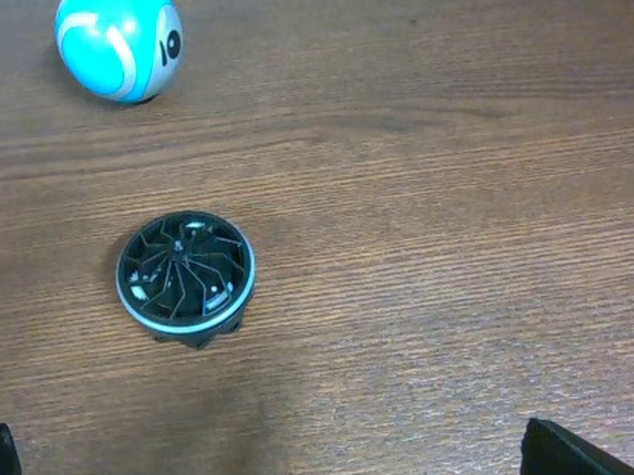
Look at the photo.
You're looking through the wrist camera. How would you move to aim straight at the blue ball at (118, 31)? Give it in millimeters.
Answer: Move 62 mm to the left and 76 mm up to align with the blue ball at (118, 31).
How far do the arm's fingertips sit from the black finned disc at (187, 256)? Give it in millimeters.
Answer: Estimated at 106 mm.
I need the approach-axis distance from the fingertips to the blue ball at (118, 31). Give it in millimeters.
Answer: 170 mm from the fingertips.
